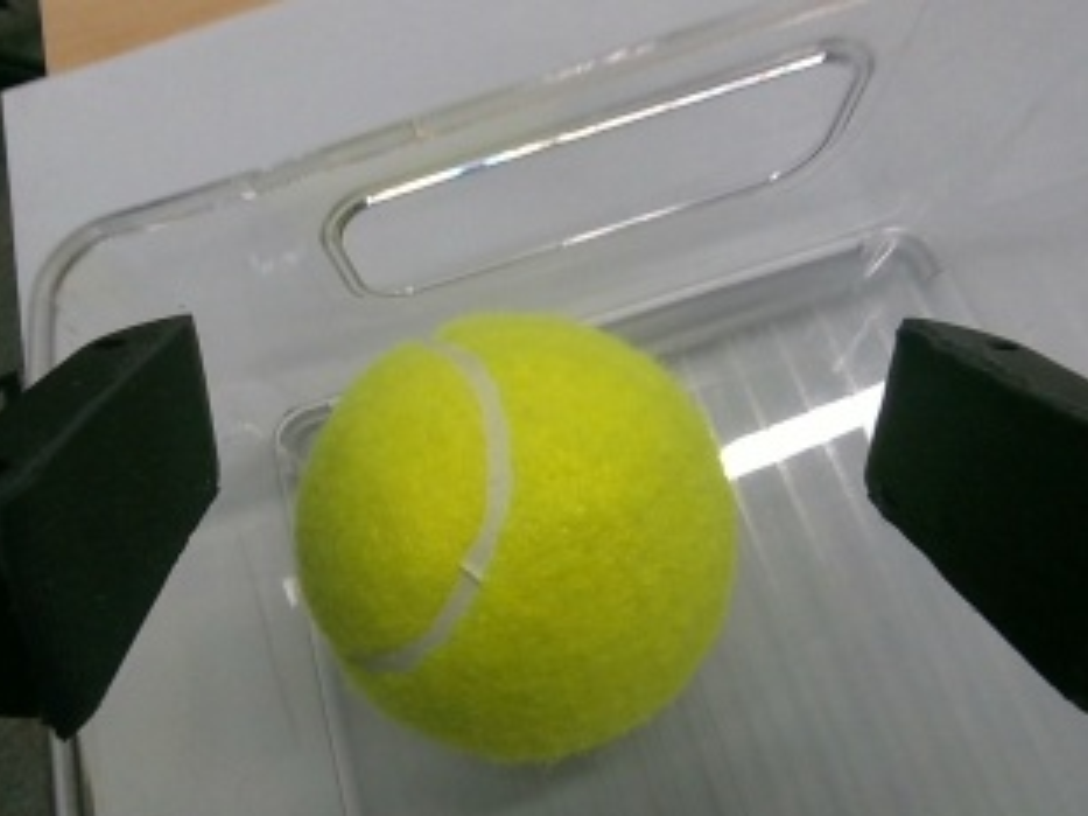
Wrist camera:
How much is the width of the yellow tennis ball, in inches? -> 2.3 inches
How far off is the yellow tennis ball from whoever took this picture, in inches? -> 3.5 inches
